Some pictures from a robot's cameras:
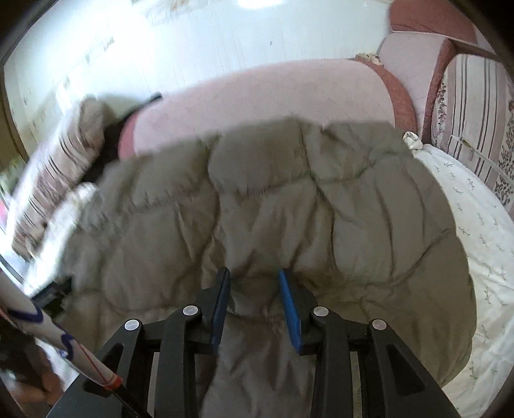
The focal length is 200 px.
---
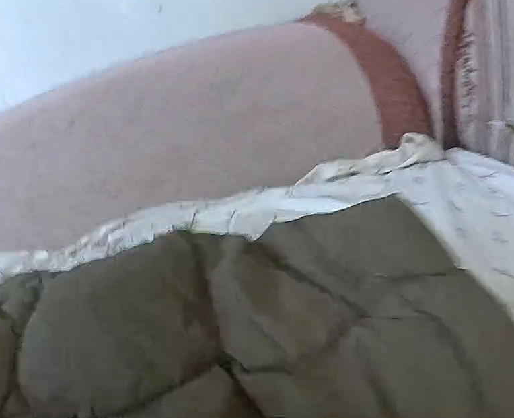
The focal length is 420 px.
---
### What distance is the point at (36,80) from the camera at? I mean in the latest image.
About 69.7 centimeters

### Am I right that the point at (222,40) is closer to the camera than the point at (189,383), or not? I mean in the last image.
Nope

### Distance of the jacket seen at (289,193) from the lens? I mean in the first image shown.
About 15.0 centimeters

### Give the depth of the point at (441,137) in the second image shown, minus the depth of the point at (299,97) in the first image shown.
26.4 centimeters

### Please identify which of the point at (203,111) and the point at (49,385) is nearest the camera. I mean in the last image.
The point at (49,385)

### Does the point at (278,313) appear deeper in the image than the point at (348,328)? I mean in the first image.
Yep

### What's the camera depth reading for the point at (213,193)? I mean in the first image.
About 15.9 centimeters

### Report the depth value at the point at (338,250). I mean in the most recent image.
About 22.1 centimeters

